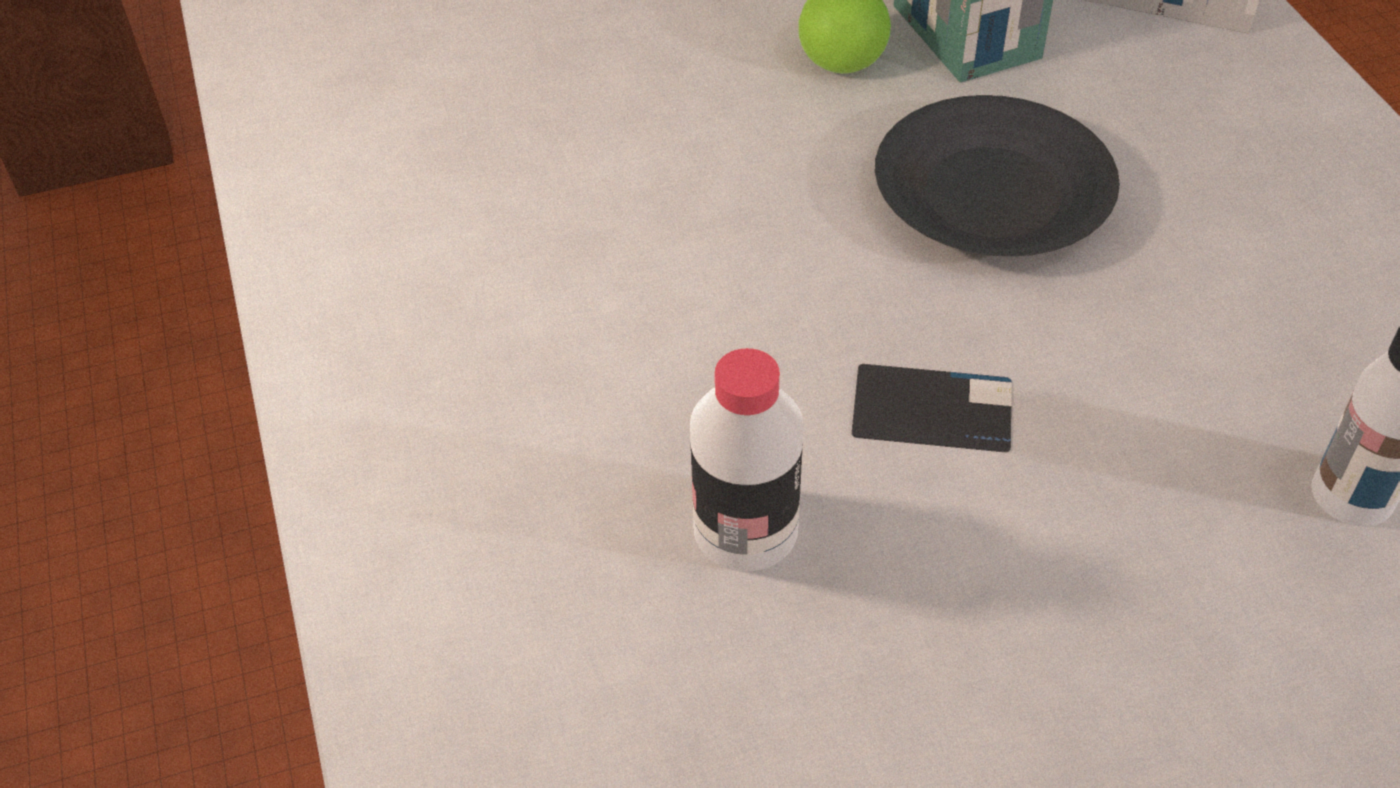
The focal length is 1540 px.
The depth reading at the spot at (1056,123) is 982 millimetres.
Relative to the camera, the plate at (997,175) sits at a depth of 970 millimetres.
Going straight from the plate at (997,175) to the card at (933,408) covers 197 millimetres.
